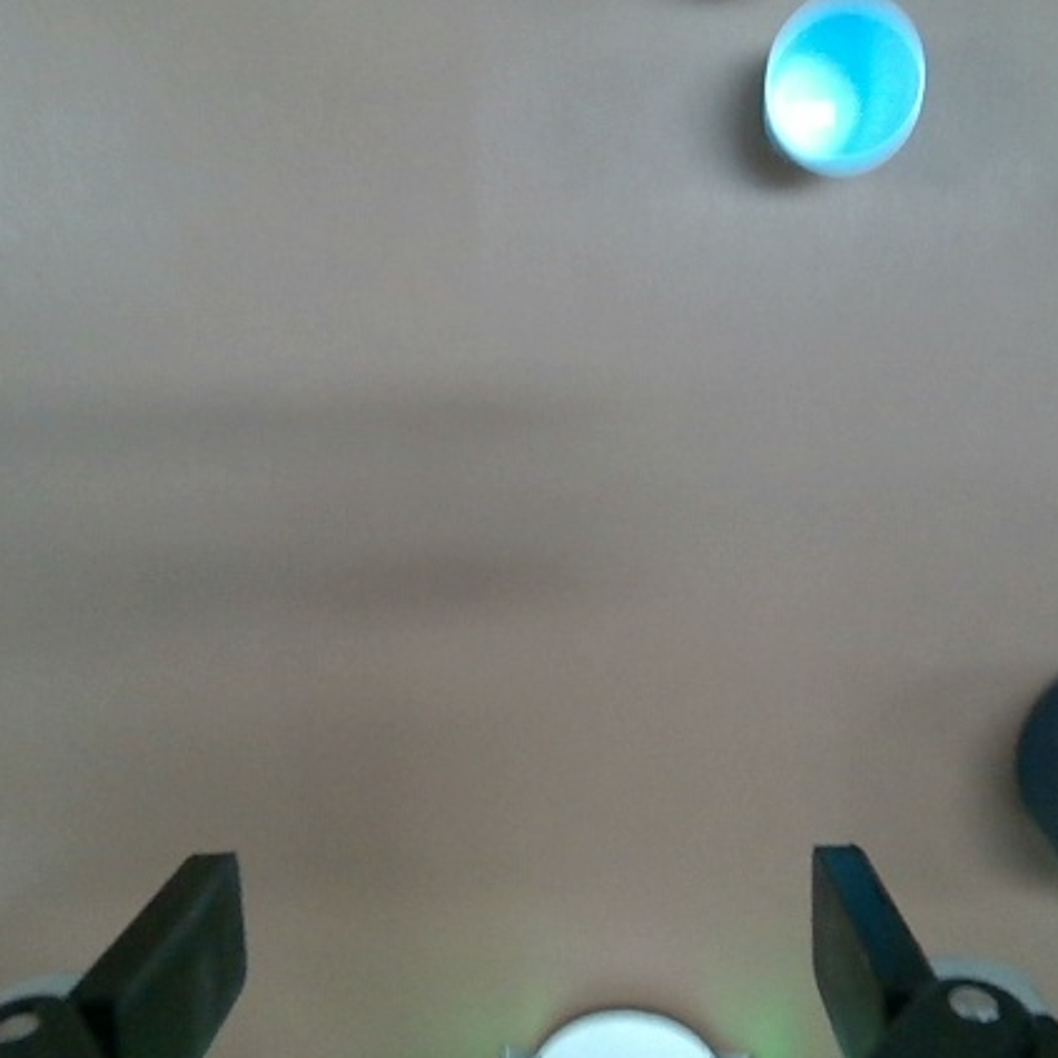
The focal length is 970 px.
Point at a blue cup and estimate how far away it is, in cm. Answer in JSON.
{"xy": [843, 89], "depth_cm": 52.9}
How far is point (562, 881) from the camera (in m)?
0.677
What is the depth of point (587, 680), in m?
0.637
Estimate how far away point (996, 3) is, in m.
0.525
